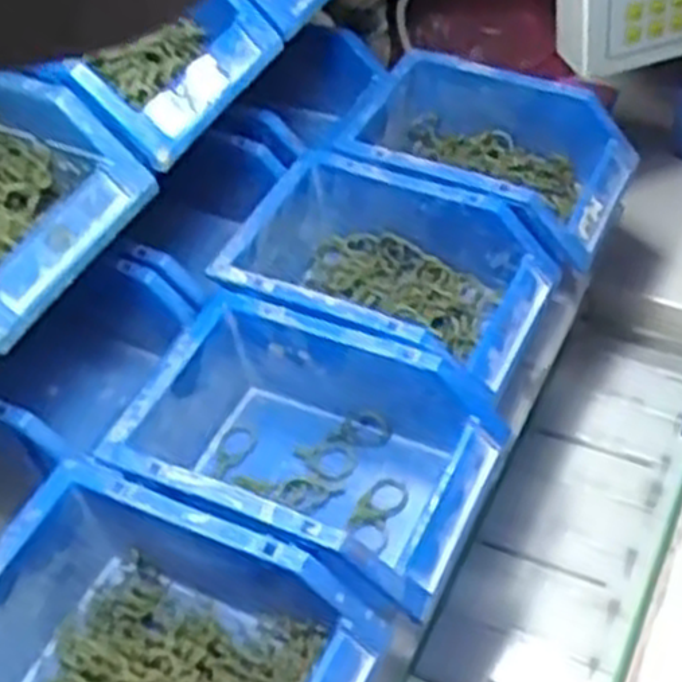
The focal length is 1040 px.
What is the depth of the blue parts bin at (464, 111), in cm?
71.7
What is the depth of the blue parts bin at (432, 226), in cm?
64.2
